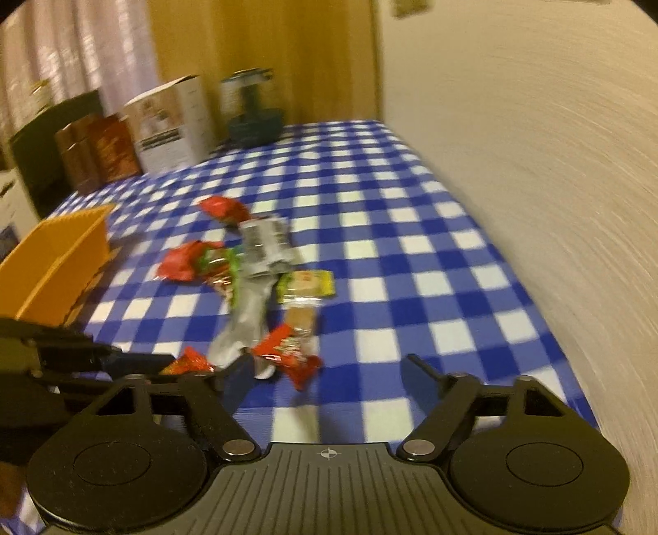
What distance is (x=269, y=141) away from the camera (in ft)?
1.869

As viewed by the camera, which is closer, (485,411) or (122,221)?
(485,411)

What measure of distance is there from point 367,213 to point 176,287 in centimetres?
21.9

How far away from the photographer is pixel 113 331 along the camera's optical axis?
0.790 feet

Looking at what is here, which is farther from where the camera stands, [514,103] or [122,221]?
[122,221]

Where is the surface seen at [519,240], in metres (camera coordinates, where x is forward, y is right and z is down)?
(0.235, 0.172, -0.040)

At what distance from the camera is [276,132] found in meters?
0.566

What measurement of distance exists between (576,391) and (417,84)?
18.12 inches

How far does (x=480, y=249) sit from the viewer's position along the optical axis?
27.2 centimetres

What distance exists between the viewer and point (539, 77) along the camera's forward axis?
5.81 inches

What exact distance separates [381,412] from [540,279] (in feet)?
0.554

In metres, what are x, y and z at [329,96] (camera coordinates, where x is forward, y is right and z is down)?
(0.613, 0.005, -0.435)

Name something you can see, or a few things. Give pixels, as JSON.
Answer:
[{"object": "orange tray", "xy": [61, 255]}]

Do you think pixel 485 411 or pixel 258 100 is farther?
pixel 258 100

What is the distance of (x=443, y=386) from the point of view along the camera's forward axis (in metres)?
0.089

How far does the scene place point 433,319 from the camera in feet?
0.719

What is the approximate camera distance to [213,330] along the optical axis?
23.3 centimetres

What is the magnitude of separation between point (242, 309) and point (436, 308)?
145mm
